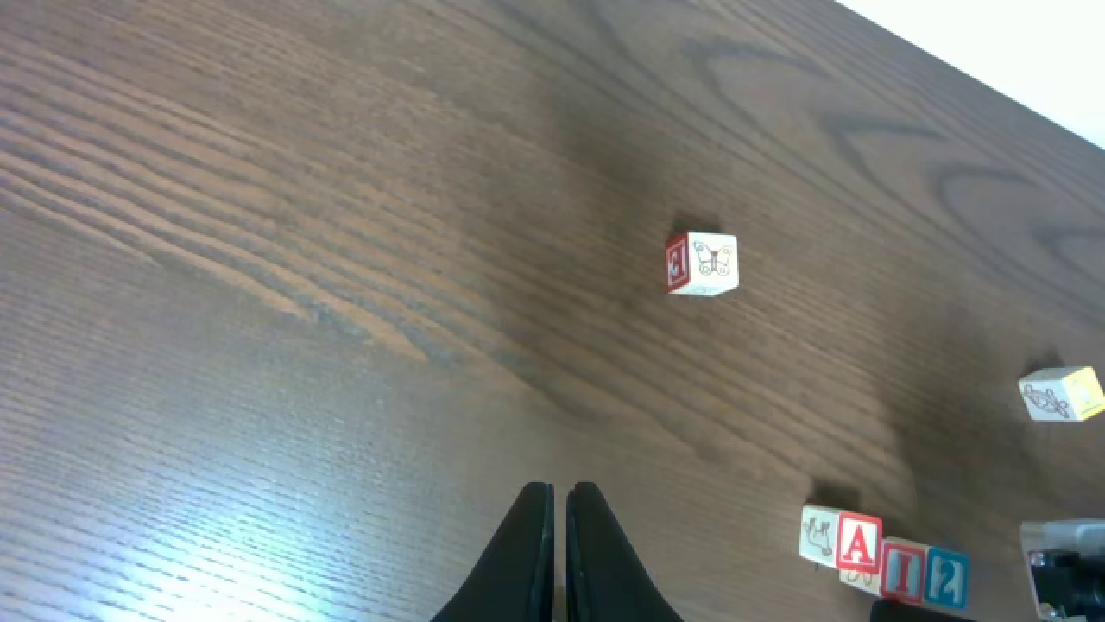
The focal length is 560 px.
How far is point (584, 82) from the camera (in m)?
0.35
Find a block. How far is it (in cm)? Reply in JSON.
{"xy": [1060, 389], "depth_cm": 36.8}
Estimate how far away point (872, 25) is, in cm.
41.9
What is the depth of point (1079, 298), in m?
0.43
